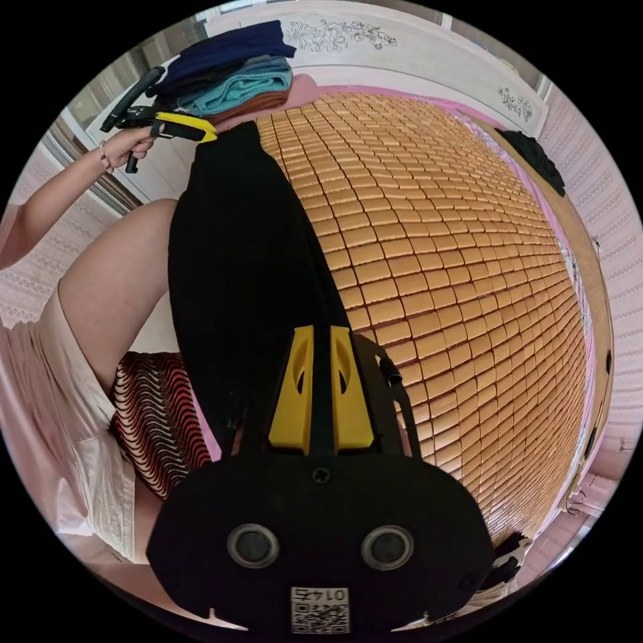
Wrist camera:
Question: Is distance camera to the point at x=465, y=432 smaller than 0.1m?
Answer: no

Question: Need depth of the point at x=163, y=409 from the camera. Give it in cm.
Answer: Along the camera's viewing axis, the point at x=163, y=409 is 31.5cm out.

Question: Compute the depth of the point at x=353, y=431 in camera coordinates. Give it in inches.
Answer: The range from the camera to the point at x=353, y=431 is 2.5in.

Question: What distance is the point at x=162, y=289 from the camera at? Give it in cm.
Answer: The point at x=162, y=289 appears at a camera distance of 32.0cm.

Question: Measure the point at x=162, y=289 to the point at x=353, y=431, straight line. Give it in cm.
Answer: As the crow flies, the point at x=162, y=289 to the point at x=353, y=431 is 46.0cm.

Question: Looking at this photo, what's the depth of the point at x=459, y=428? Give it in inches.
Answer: The point at x=459, y=428 appears at a camera distance of 8.2in.

